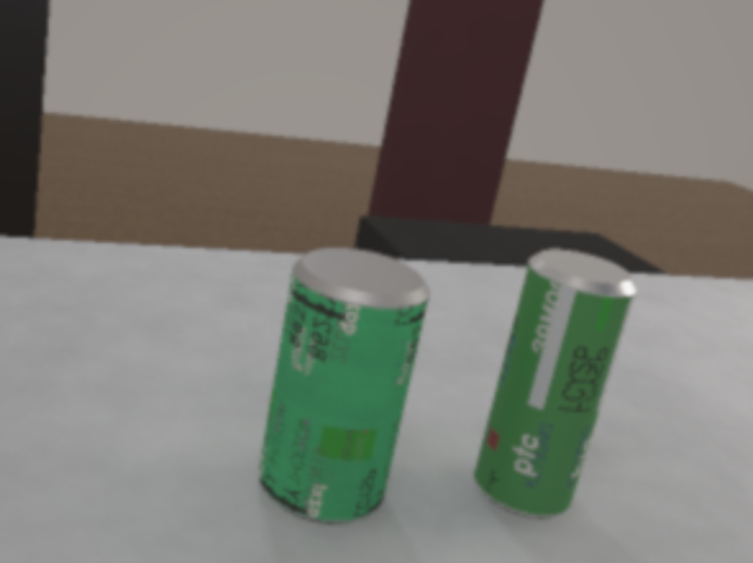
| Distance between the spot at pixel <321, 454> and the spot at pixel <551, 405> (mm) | 118 |
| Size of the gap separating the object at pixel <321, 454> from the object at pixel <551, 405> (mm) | 54 |
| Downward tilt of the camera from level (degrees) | 20 |
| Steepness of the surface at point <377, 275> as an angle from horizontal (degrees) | 0 |
